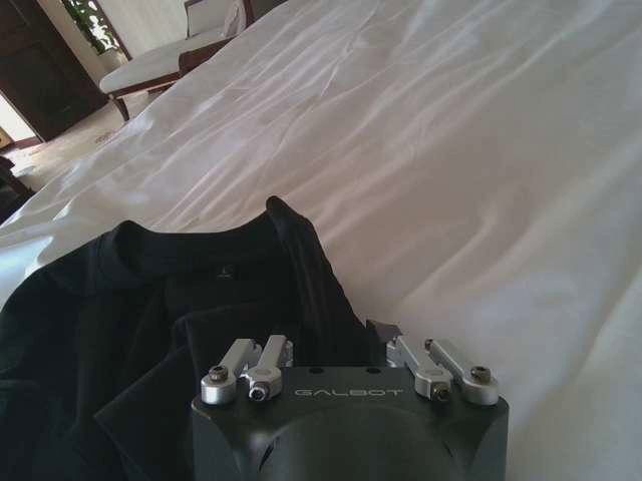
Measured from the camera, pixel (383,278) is 29 centimeters away.
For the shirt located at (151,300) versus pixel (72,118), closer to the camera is the shirt located at (151,300).
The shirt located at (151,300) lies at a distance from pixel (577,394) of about 27 centimeters.
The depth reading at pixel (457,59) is 52 centimeters.
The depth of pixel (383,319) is 26 centimeters.
